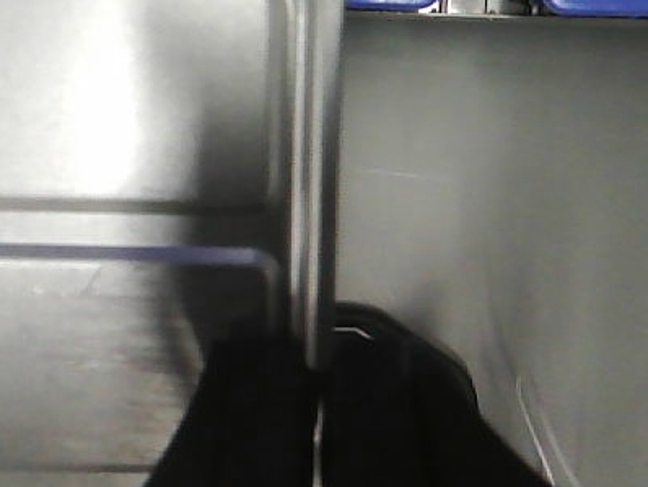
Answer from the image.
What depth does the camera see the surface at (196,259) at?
12.9 cm.
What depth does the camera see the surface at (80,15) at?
11.8 cm.
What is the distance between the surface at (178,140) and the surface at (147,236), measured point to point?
1.7 cm.
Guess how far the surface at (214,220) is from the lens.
12.7 cm.
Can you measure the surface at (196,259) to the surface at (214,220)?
0.7 cm.
